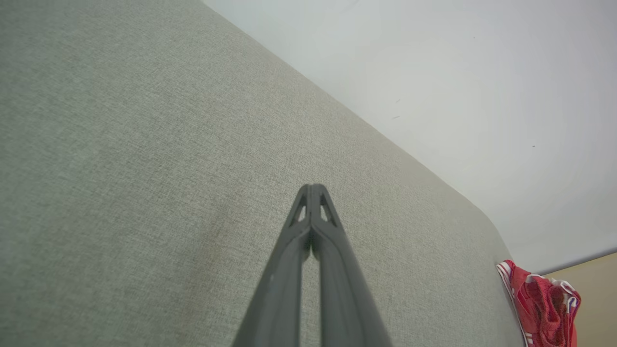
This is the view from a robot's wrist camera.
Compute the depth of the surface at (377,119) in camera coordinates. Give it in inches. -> Approx. 24.5 inches
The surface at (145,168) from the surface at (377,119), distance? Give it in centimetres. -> Approx. 56.9 centimetres
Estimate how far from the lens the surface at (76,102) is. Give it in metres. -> Approx. 0.150 metres
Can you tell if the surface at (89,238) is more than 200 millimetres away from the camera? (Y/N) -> N
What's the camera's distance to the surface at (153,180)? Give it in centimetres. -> Approx. 15.3 centimetres
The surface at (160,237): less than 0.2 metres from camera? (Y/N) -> Y
